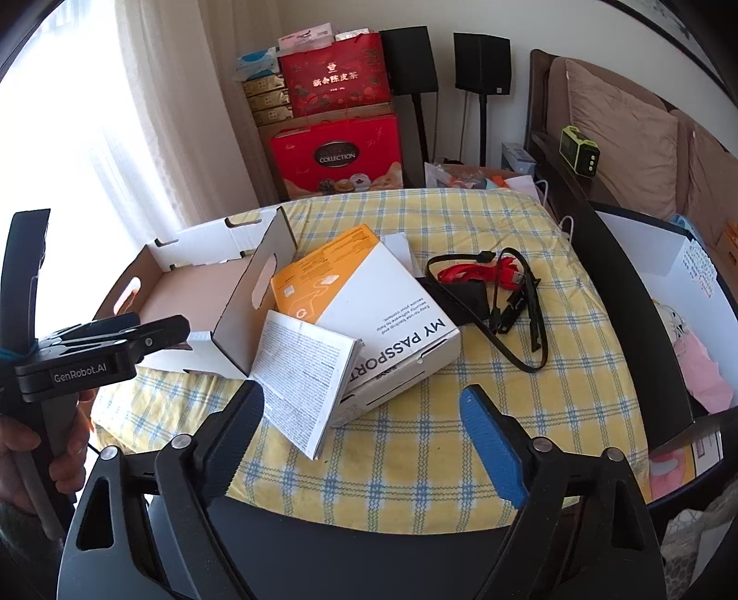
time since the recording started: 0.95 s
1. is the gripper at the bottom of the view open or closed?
it's open, with a wide gap between its jaws.
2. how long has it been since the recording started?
0.95 s
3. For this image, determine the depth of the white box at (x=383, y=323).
approx. 18.3 cm
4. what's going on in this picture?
a gripper is held over a table with a checked cloth, with an open box, a my passport box, a folded printed sheet and some cables on it, and speakers, red boxes and a sofa in the background.
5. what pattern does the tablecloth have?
yellow, blue and white plaid
